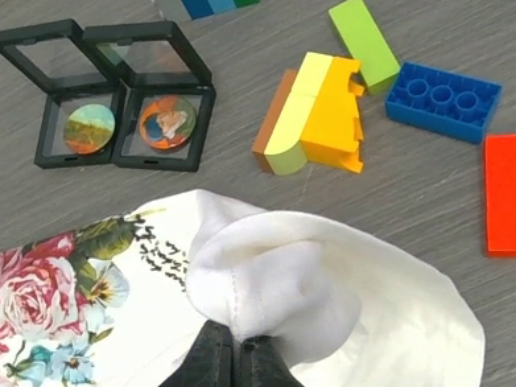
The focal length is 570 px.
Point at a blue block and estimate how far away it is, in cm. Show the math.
Position in the image: (442, 102)
Opposite edges: (392, 88), (493, 115)
Apparent span = √((493 - 392)² + (115 - 88)²) = 105 px
Actual span ≈ 6.5 cm
Distance from the camera = focal length × actual span / apparent span = 570 × 6.5 / 105 = 35.3 cm
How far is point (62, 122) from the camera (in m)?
0.47
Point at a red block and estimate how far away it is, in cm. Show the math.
Position in the image: (508, 196)
Opposite edges: (506, 135), (511, 257)
Apparent span = √((511 - 506)² + (257 - 135)²) = 122 px
Actual span ≈ 7.6 cm
Distance from the camera = focal length × actual span / apparent span = 570 × 7.6 / 122 = 35.5 cm
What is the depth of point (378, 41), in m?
0.39
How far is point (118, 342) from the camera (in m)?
0.40
